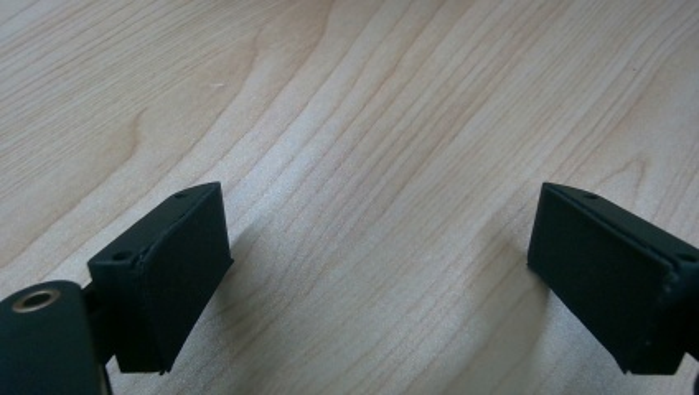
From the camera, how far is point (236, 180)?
Roughly 11.1 cm from the viewpoint.
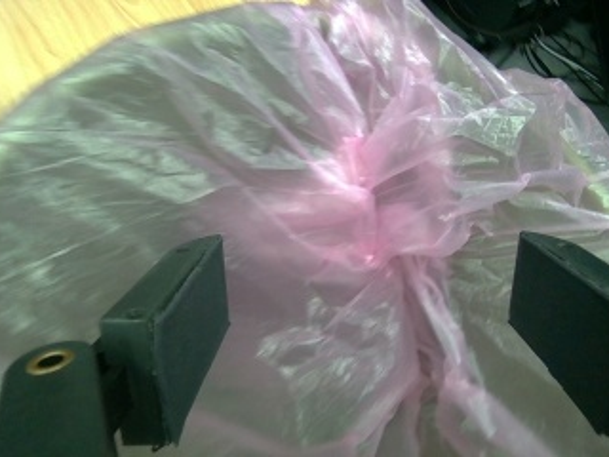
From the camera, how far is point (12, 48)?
Roughly 39.2 cm from the viewpoint.
